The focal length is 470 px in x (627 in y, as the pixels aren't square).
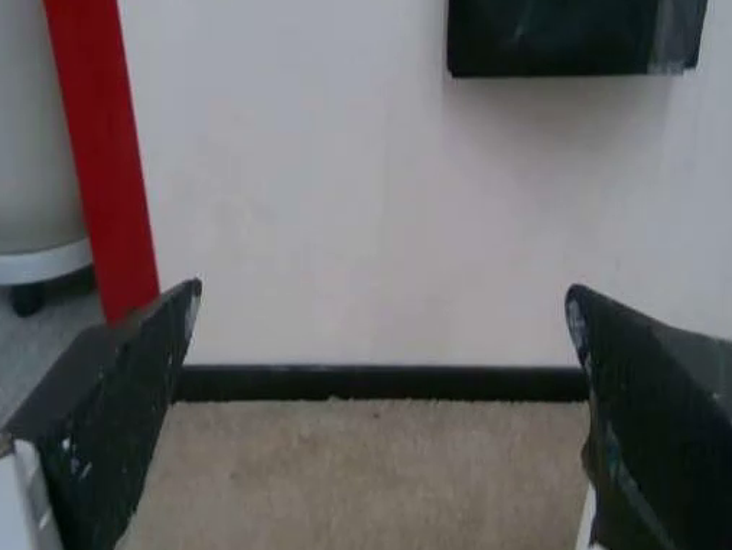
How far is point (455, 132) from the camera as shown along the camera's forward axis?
0.638 m

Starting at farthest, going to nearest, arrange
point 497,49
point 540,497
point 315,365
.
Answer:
point 315,365 → point 540,497 → point 497,49

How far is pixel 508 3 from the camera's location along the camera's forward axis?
0.545 m

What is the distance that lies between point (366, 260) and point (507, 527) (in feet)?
1.117

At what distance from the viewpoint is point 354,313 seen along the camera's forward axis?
2.415ft

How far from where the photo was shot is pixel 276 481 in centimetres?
66.2

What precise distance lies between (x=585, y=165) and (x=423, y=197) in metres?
0.223

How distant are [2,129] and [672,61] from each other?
1.014m

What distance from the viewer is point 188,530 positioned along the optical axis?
0.598 metres

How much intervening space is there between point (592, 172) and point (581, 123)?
58mm

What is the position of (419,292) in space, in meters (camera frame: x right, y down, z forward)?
(0.083, 0.021, 0.727)

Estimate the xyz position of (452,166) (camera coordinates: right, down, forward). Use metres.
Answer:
(0.120, -0.112, 0.656)

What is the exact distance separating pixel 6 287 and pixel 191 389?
0.586 meters

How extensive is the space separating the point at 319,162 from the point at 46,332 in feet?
2.196

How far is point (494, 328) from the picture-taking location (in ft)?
2.479

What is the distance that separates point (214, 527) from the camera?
605 mm

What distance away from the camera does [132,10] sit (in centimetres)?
56.8

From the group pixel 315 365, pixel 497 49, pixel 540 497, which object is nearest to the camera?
pixel 497 49

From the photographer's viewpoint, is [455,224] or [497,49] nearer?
[497,49]

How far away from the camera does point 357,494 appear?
0.652m

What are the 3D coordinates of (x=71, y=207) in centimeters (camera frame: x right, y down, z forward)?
(-58.5, -10.1, 89.8)

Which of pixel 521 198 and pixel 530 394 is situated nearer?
pixel 521 198

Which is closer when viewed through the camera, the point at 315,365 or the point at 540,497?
the point at 540,497
